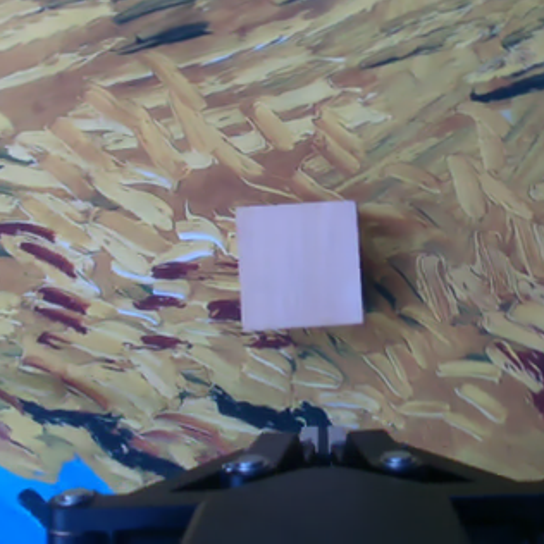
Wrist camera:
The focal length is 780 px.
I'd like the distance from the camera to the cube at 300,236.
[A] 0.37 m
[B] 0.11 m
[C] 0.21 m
A
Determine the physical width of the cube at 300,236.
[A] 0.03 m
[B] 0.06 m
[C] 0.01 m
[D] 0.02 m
B
